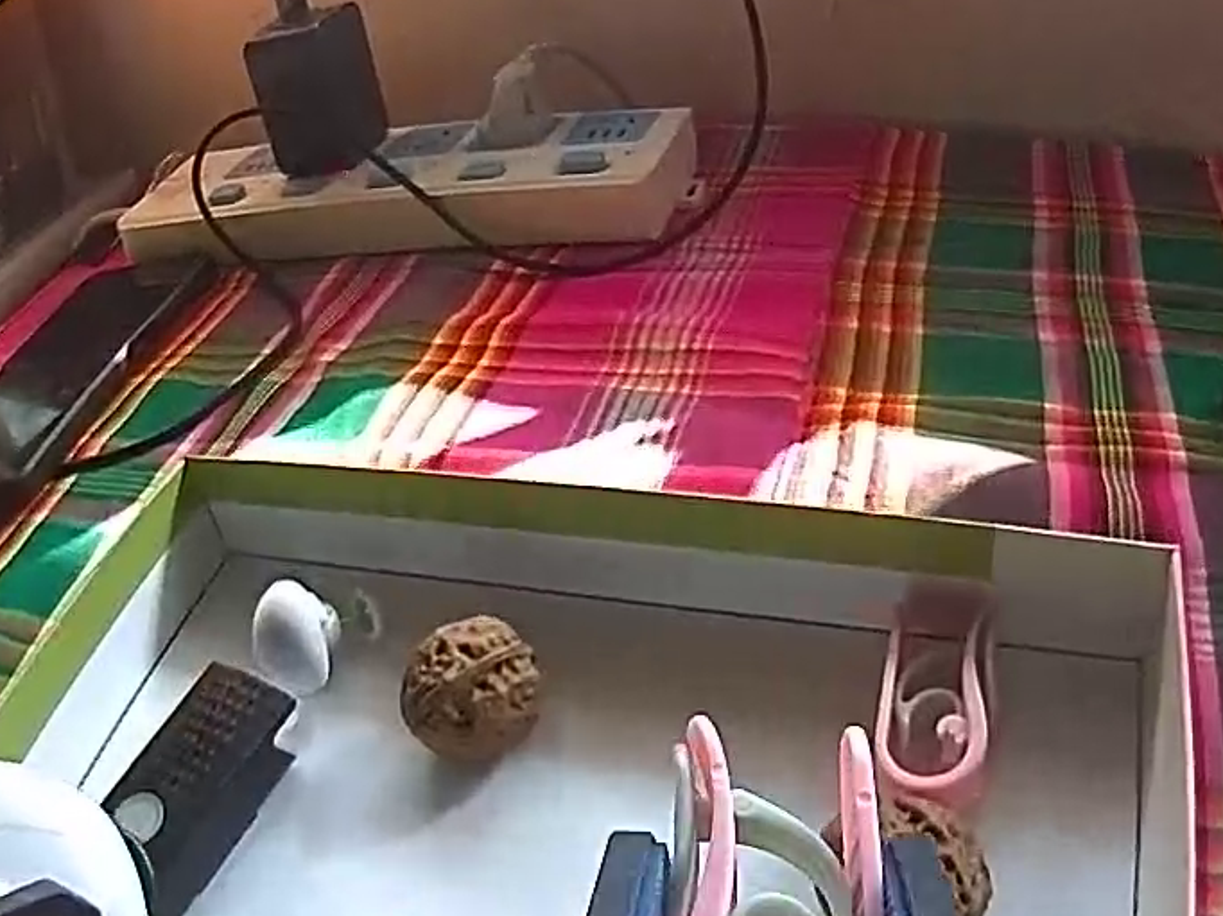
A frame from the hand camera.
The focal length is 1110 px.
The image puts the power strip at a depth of 376 millimeters.
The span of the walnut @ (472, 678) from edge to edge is 28 millimeters.
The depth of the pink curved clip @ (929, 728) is 208 millimeters.
